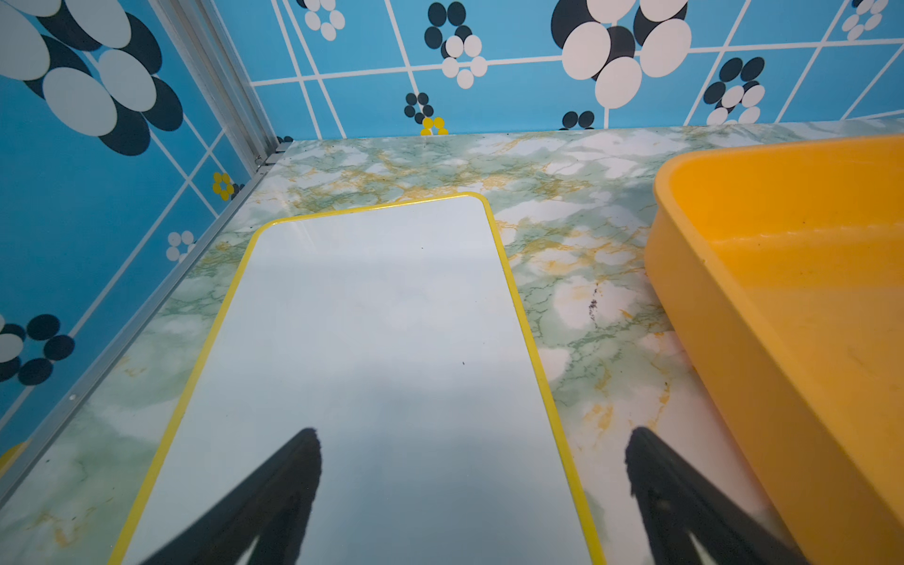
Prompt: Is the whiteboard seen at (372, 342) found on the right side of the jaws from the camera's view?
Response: No.

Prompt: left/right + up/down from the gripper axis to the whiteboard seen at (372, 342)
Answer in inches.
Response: left by 2.4, then down by 1.9

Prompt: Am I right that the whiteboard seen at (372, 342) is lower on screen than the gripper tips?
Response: No.

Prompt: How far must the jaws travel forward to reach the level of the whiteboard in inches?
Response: 4.2

